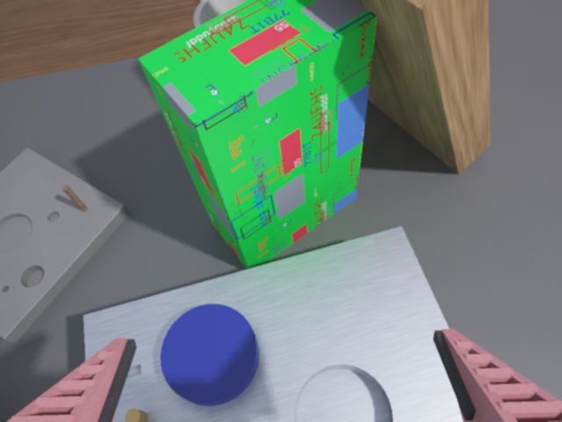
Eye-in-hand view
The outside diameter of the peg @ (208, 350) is 2 inches.
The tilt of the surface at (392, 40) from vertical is 25 deg.
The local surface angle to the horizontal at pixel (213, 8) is 88 deg.
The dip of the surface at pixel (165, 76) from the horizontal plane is 0 deg.
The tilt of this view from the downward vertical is 30 deg.
